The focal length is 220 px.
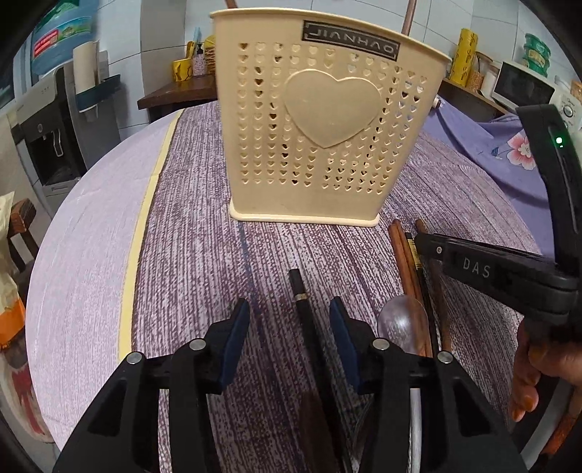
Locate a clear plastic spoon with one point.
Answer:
(399, 324)

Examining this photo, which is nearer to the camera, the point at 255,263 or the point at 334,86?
the point at 334,86

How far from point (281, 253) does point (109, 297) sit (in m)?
0.14

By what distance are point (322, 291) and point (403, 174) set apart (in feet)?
0.70

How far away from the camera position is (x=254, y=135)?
124 mm

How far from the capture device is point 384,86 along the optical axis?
9.5 centimetres

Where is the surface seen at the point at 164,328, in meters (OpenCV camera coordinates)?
(-0.080, 0.052, 0.117)

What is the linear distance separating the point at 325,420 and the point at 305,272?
0.10m

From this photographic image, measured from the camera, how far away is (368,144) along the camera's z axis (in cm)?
12.9

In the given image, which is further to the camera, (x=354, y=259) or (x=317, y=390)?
(x=354, y=259)

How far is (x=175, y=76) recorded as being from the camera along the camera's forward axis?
66.5 cm

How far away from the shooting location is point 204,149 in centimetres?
25.2

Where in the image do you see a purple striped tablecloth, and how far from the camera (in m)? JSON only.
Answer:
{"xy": [203, 225], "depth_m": 0.173}

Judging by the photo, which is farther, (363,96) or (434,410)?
(363,96)

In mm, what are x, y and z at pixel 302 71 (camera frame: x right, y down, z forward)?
(6, -91, 91)

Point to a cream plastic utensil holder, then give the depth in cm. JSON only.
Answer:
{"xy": [328, 119], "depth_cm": 11.5}

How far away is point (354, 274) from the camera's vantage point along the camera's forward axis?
15.6 centimetres

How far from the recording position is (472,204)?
248 mm

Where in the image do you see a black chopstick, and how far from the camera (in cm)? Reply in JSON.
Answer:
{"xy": [303, 310], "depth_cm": 13.4}

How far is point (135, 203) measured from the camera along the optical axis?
182 mm

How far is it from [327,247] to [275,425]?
0.13m
